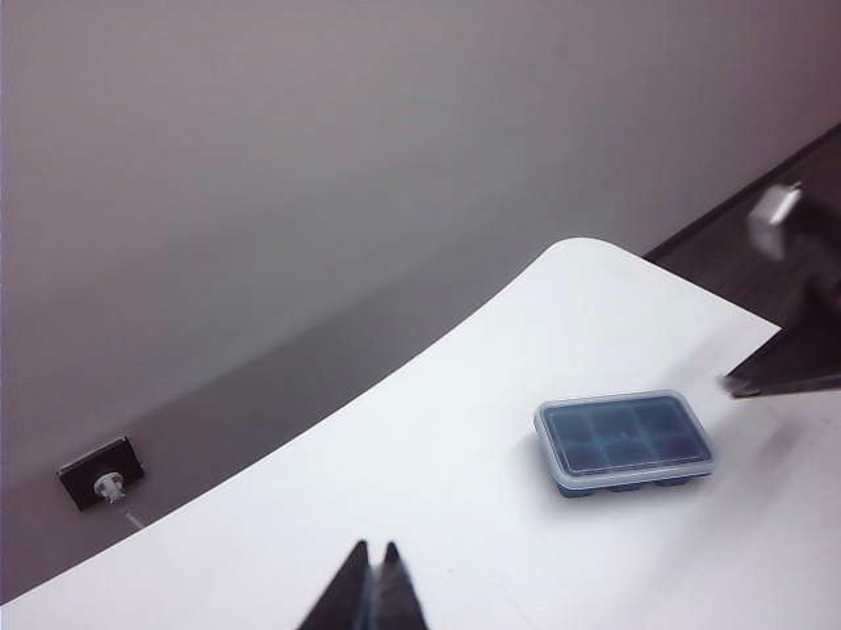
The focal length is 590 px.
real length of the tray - 5 inches
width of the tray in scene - 3 inches
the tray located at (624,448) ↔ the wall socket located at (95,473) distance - 27 inches
